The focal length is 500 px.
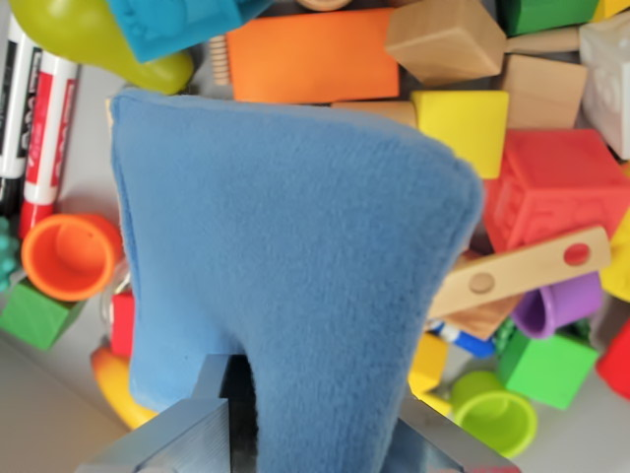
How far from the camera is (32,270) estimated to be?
29.2 cm

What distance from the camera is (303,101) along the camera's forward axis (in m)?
0.275

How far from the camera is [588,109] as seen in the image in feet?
0.957

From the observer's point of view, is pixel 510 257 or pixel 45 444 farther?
pixel 45 444

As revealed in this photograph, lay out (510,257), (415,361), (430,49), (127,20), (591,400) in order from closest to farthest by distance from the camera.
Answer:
(127,20)
(430,49)
(510,257)
(415,361)
(591,400)

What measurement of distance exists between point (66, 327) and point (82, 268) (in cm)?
3.9

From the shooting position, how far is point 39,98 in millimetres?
285

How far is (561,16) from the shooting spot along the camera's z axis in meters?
0.258

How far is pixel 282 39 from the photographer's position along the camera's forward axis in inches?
10.40

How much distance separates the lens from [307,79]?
27.1 centimetres

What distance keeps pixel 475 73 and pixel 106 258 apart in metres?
0.229

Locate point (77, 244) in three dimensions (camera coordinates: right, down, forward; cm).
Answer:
(-15.6, 0.5, 32.0)

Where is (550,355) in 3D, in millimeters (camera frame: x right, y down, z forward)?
(144, 74, 316)

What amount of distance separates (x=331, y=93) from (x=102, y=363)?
0.730 feet

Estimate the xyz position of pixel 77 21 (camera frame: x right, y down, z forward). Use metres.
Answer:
(-0.113, -0.100, 0.233)

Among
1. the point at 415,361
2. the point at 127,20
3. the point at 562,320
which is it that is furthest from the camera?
the point at 415,361

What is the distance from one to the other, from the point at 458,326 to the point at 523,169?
110mm

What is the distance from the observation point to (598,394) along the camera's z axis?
0.343 metres

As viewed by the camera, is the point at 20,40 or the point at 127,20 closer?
the point at 127,20

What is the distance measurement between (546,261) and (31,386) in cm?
31.6

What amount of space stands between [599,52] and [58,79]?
11.48 inches

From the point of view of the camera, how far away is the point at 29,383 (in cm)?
31.5
